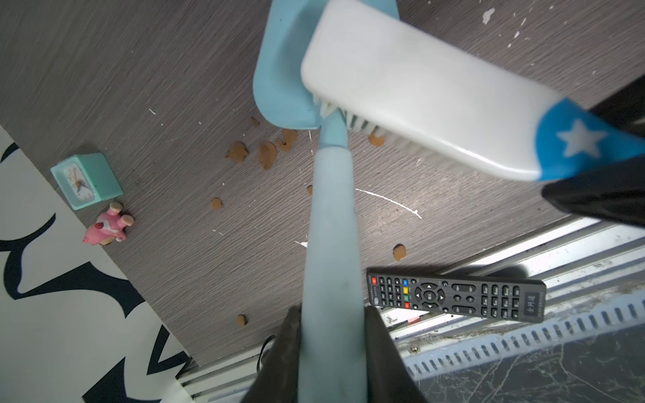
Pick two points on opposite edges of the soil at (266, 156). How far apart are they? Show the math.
True size ≈ 3.0 cm
Edges: (266, 169), (268, 142)
Size in pixels = √((268 - 266)² + (169 - 142)²) = 27 px
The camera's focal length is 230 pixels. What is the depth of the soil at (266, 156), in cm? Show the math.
Depth = focal length · true size / size in pixels = 230 · 3.0 / 27 = 25.6 cm
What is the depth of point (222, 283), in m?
0.33
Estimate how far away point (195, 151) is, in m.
0.28
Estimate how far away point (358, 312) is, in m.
0.08
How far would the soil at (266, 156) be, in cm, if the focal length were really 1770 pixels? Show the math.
Depth = focal length · true size / size in pixels = 1770 · 3.0 / 27 = 196.7 cm
